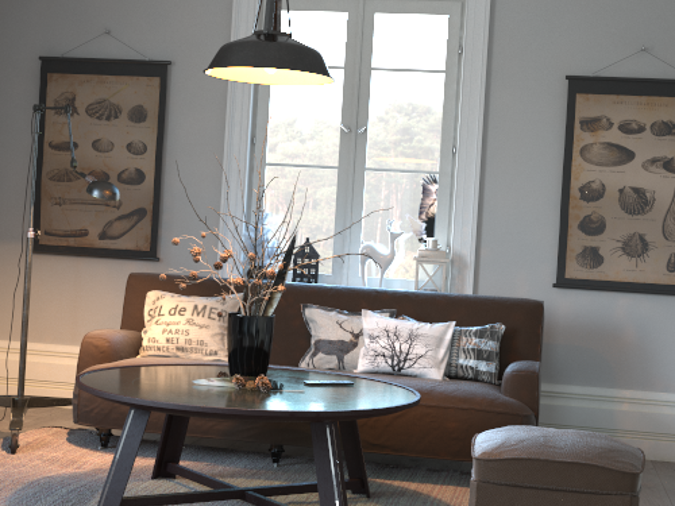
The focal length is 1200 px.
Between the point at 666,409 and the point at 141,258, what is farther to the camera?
the point at 141,258

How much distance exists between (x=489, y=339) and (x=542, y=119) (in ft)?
4.57

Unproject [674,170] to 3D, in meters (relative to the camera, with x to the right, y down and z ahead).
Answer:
(1.77, -0.43, 6.28)

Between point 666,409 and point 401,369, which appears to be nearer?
point 401,369

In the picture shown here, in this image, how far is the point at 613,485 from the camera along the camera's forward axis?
3822 millimetres

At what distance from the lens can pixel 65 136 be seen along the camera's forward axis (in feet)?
22.5

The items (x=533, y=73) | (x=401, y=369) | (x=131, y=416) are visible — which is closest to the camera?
(x=131, y=416)

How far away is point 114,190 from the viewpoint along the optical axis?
5.30 m

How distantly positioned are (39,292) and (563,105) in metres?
3.15

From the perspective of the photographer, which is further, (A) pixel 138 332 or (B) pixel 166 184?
(B) pixel 166 184

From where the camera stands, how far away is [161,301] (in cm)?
603

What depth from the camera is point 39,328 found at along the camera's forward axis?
6940 millimetres

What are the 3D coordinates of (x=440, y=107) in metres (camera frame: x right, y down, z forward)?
(0.57, -0.80, 6.57)

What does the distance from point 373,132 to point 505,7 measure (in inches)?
38.9

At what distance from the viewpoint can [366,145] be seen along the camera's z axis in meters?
6.65

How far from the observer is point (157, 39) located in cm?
681

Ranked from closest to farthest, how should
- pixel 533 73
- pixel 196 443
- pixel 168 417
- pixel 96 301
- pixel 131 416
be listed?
pixel 131 416 < pixel 168 417 < pixel 196 443 < pixel 533 73 < pixel 96 301

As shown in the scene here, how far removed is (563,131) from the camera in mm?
6416

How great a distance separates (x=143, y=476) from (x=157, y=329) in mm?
1048

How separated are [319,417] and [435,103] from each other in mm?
2983

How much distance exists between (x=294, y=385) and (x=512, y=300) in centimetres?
165

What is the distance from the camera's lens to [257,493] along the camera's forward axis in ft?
15.0

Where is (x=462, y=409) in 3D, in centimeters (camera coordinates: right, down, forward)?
(54, 68, 519)
